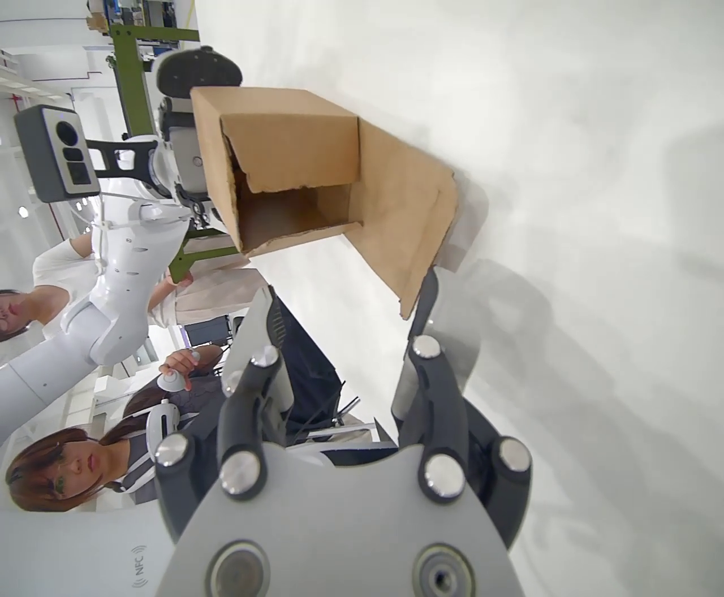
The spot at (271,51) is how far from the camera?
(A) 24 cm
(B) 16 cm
(A)
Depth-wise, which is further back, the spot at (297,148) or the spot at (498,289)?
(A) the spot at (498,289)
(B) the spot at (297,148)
(B)
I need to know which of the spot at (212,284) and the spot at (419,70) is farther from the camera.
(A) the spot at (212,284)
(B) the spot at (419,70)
(A)
